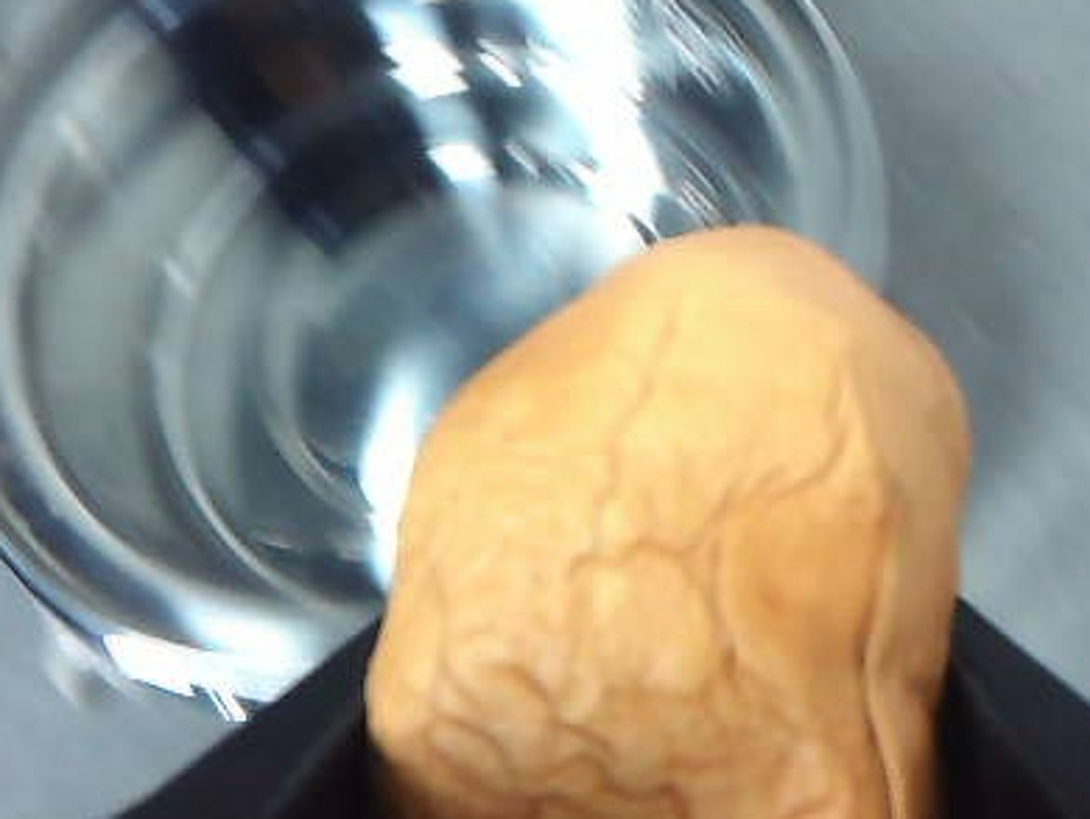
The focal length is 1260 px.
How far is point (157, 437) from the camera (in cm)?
38.4
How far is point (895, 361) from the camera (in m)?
0.105
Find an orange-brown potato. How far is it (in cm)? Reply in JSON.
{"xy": [680, 624], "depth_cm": 8.9}
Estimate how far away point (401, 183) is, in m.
0.426
